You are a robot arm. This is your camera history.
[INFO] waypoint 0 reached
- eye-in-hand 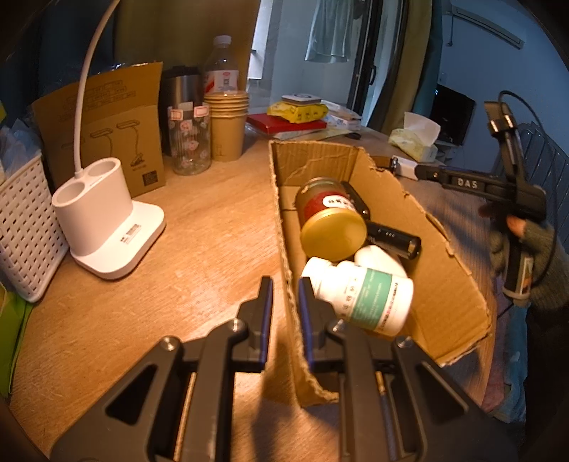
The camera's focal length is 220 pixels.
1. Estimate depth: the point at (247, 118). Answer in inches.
17.8in.
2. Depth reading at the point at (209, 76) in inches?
11.6in.
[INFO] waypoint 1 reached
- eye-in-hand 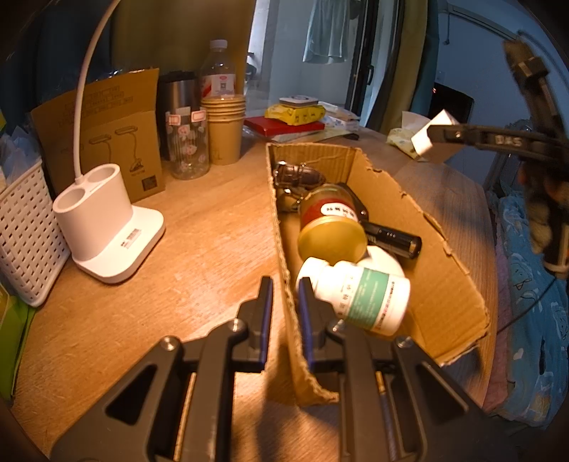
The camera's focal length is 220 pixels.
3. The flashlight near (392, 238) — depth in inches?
6.8in.
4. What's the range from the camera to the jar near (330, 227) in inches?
6.0in.
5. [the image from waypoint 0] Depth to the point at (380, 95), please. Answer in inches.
38.7in.
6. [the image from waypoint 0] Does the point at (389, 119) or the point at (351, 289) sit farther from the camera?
The point at (389, 119).
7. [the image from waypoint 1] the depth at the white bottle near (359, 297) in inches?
4.8in.
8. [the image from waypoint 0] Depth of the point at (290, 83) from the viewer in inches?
83.5in.
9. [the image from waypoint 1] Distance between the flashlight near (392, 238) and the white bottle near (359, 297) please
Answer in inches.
3.1in.
